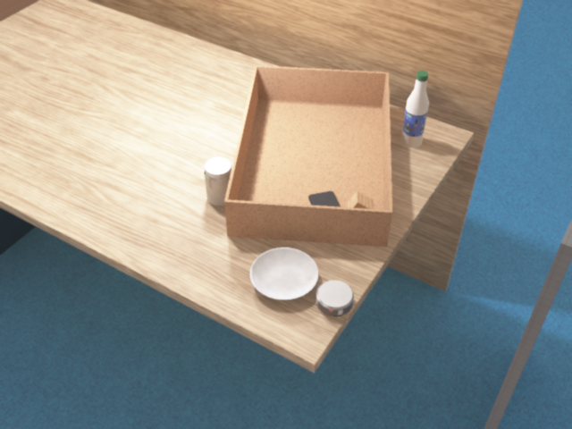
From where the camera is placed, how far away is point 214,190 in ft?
5.78

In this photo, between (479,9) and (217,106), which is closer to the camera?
(479,9)

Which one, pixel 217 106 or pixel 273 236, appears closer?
pixel 273 236

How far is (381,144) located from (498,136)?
64.37 inches

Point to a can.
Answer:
(334, 298)

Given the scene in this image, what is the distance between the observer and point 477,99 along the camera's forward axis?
6.889 feet

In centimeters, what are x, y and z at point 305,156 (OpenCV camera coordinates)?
(5.4, -16.3, 194.5)

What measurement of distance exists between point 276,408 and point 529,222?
1.41 m

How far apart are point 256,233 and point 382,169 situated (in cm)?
43.3

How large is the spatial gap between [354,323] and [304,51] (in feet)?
3.34

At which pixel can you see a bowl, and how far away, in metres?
[283, 273], 1.633 metres

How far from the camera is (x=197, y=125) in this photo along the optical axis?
6.735 feet

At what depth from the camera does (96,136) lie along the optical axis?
2014 millimetres

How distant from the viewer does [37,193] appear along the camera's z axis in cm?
183.7

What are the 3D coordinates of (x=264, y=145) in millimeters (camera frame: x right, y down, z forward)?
(-63, -200, 1982)

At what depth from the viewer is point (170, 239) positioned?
1.72 m

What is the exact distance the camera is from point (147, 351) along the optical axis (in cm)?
249.9

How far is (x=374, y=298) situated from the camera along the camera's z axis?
267.7 centimetres

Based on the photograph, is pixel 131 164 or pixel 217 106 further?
pixel 217 106
